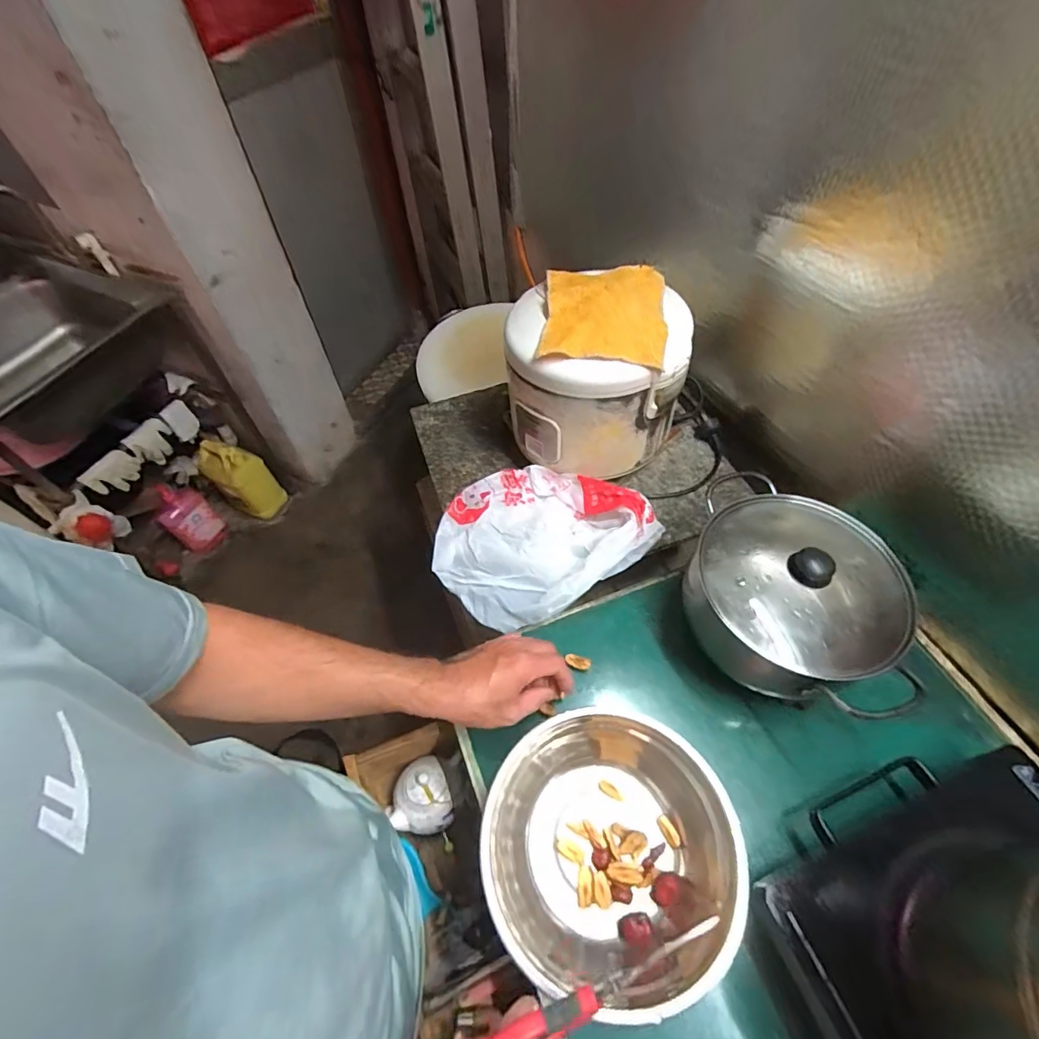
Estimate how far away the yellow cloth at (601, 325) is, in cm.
65.1
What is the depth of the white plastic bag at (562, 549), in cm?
71.4
